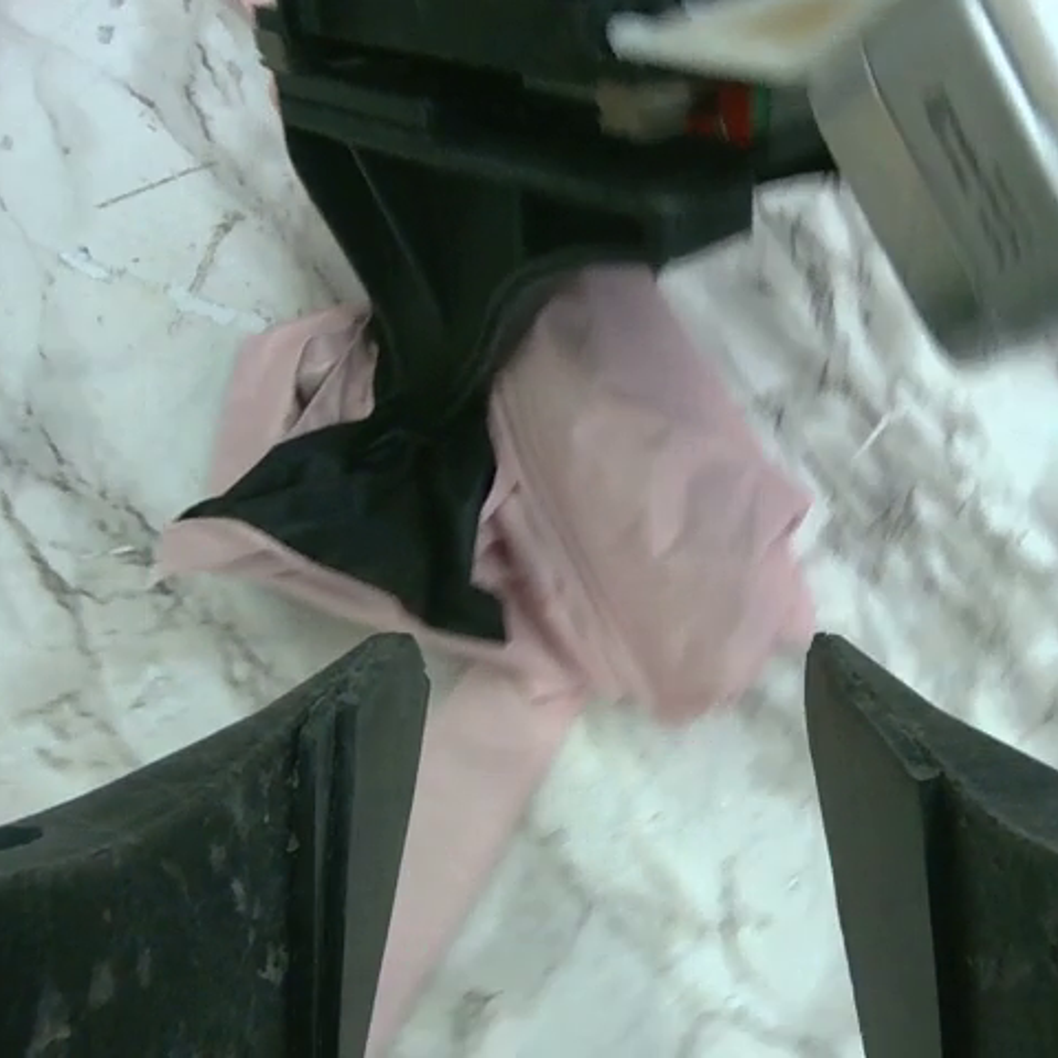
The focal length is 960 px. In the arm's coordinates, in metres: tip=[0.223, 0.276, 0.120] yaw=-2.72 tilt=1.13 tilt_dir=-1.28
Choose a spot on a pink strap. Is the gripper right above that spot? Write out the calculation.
Pink strap: at (499, 726)
Going straight down, the gripper lands at: (521, 702)
Error right in the image ~ -0.006 m
Error up in the image ~ -0.006 m
Image right, in the arm's axes = (cos(yaw), sin(yaw)) = (cos(-2.72), sin(-2.72)) = (-0.912, -0.409)
Image up, in the arm's axes = (-sin(yaw), cos(yaw)) = (0.409, -0.912)
Move = error right * image right + error up * image up = -0.006 * (-0.912, -0.409) + (-0.006) * (0.409, -0.912) = (0.003, 0.008) m
New position = tip + move = (0.223, 0.276) + (0.003, 0.008) = (0.226, 0.284) m
Length of the move = sqrt(0.003**2 + 0.008**2) = 0.009 m
Lined up (within 0.02 m)? 0.009 < 0.02, so yes
